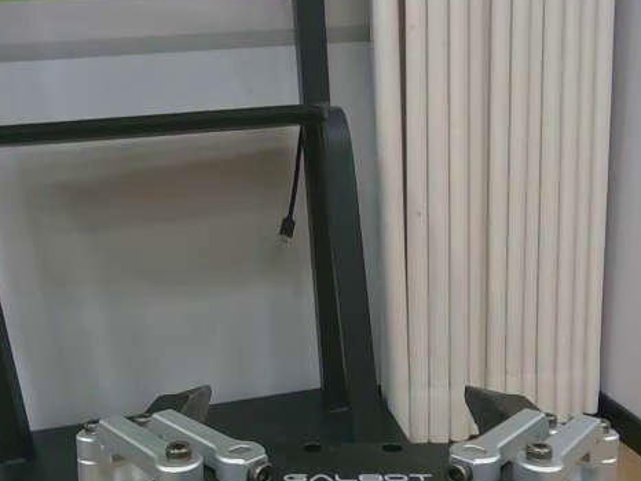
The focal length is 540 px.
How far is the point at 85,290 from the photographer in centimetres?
91.5

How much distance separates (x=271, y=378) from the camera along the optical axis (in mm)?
1000

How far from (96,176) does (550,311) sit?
0.782m

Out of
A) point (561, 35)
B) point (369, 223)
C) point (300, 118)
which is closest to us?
point (300, 118)

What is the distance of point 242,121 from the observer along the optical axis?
627 millimetres

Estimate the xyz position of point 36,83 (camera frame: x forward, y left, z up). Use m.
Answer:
(0.843, 0.442, 0.245)

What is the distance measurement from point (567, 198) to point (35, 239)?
0.868 metres

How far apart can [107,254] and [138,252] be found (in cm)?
5.0

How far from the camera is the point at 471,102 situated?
0.813 meters

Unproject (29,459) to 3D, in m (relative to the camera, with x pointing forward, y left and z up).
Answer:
(0.814, 0.457, -0.345)

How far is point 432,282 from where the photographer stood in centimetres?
84.8

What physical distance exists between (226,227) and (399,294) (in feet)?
1.043

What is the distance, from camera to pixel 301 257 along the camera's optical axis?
96.6 centimetres

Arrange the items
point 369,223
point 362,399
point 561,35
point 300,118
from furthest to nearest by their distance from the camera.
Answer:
1. point 369,223
2. point 561,35
3. point 362,399
4. point 300,118

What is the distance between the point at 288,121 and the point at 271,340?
18.51 inches

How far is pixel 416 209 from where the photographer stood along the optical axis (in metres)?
0.827

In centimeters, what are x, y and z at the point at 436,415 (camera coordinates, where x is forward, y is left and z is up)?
(88.8, -19.4, -29.4)

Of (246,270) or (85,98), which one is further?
(246,270)

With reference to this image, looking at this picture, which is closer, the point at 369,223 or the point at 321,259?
the point at 321,259

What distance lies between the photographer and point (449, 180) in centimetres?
82.4

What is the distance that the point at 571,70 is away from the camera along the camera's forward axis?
0.824 m

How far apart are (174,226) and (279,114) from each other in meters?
0.367
